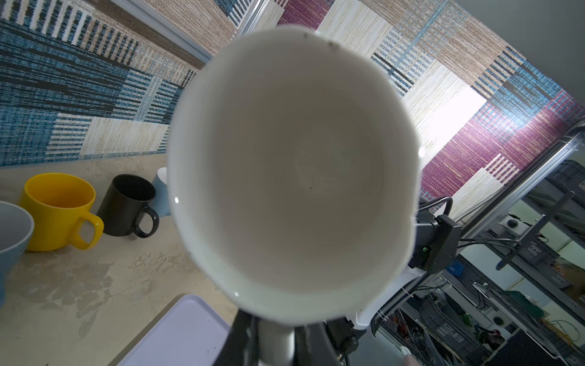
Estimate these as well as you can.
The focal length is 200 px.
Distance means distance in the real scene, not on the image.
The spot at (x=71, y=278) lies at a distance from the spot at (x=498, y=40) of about 112.5 centimeters.
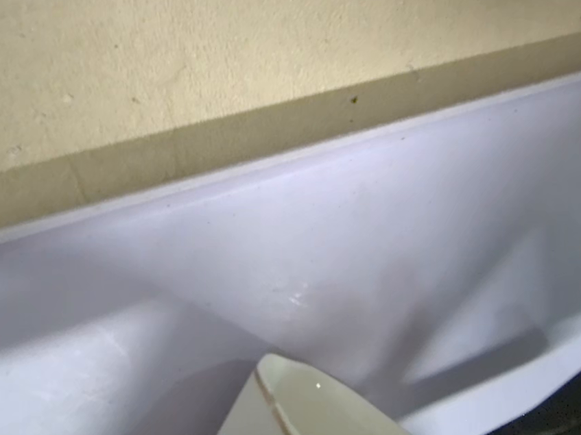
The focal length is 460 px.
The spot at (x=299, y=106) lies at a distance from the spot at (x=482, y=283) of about 9.6 centimeters.
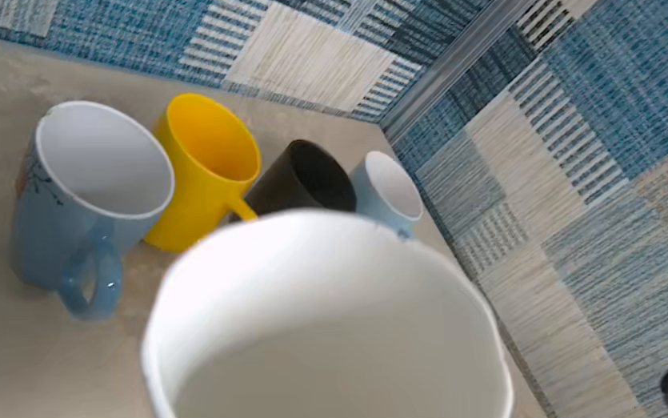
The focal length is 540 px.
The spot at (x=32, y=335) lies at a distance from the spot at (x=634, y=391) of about 70.8 centimeters.
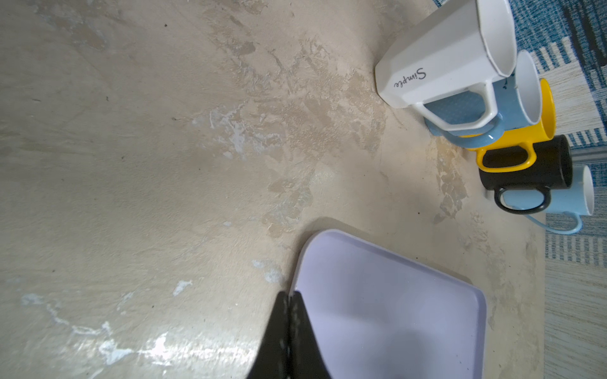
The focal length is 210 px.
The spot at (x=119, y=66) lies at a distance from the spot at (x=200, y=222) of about 11.4 centimeters.
